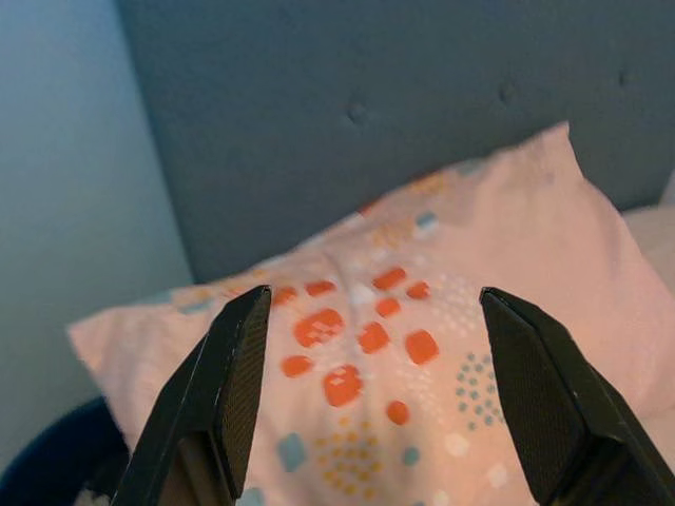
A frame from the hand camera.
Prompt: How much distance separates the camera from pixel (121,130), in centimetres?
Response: roughly 48.3 centimetres

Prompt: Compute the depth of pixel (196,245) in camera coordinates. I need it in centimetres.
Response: roughly 50.0 centimetres

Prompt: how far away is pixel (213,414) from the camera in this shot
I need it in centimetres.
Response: roughly 6.9 centimetres

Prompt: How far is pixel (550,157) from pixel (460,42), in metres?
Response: roughly 0.188 metres

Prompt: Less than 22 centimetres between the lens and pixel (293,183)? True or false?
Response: false

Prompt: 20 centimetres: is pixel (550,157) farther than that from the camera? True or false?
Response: true

